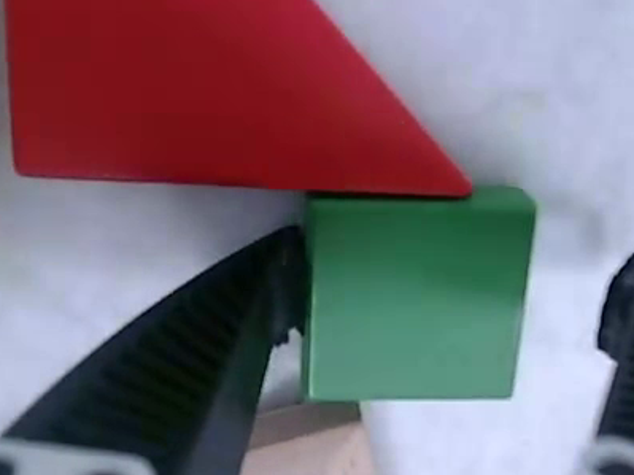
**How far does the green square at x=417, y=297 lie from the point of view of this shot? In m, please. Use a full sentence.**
The depth of the green square at x=417, y=297 is 0.117m.

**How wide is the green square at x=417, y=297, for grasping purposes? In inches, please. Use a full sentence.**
The green square at x=417, y=297 is approximately 1.4in in width.

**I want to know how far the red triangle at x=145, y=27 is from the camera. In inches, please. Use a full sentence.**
The red triangle at x=145, y=27 is at a depth of 4.2in.

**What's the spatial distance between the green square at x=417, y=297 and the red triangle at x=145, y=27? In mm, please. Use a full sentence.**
distance from the green square at x=417, y=297 to the red triangle at x=145, y=27 is roughly 60mm

